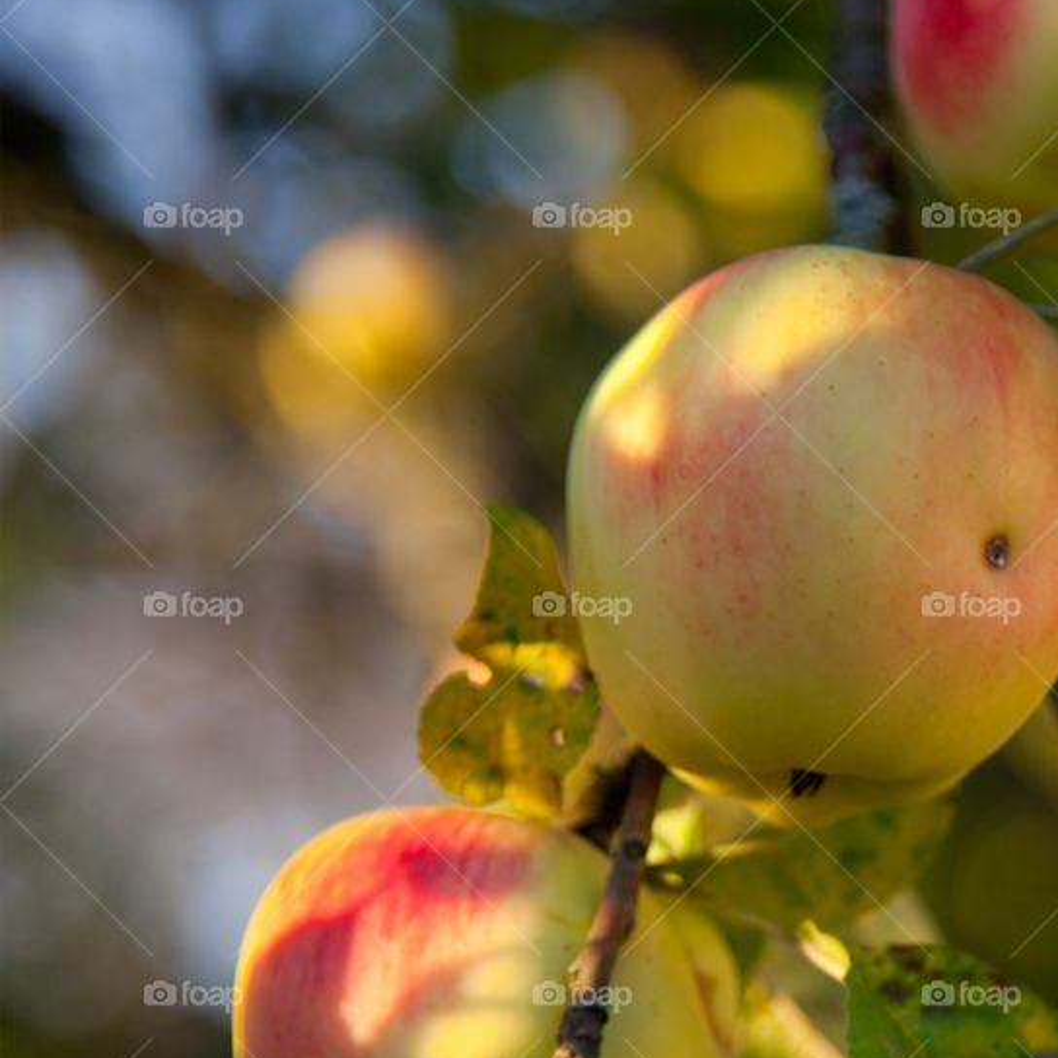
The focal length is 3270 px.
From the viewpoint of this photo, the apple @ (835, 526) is 16.8 inches away.
